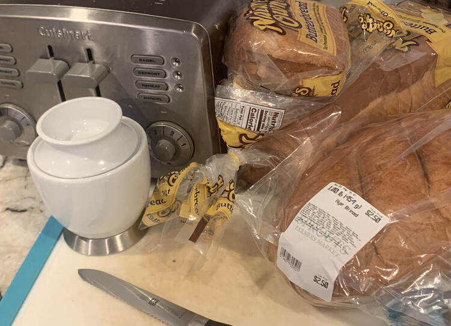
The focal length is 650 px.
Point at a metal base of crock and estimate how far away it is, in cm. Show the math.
Position in the image: (104, 242)
Edge pixels: (67, 245), (145, 234)
Size in the image = √((145 - 67)² + (245 - 234)²) = 79 px
True size ≈ 7.6 cm
Distance = focal length × true size / size in the image = 650 × 7.6 / 79 = 62.5 cm
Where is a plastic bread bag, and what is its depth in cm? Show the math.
Position in the image: (195, 204)
Edge pixels: (168, 244), (227, 154)
Size in the image = √((227 - 168)² + (244 - 154)²) = 108 px
True size ≈ 10.4 cm
Distance = focal length × true size / size in the image = 650 × 10.4 / 108 = 62.6 cm
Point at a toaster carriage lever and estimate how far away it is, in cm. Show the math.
Position in the image: (85, 75)
Edge pixels: (62, 79), (107, 71)
Size in the image = √((107 - 62)² + (79 - 71)²) = 46 px
True size ≈ 4.3 cm
Distance = focal length × true size / size in the image = 650 × 4.3 / 46 = 60.8 cm
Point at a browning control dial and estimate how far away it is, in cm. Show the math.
Position in the image: (169, 143)
Edge pixels: (150, 126), (189, 160)
Size in the image = √((189 - 150)² + (160 - 126)²) = 52 px
True size ≈ 5.3 cm
Distance = focal length × true size / size in the image = 650 × 5.3 / 52 = 66.2 cm
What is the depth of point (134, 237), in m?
0.64
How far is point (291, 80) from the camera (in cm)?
58.0
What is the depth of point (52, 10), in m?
0.60
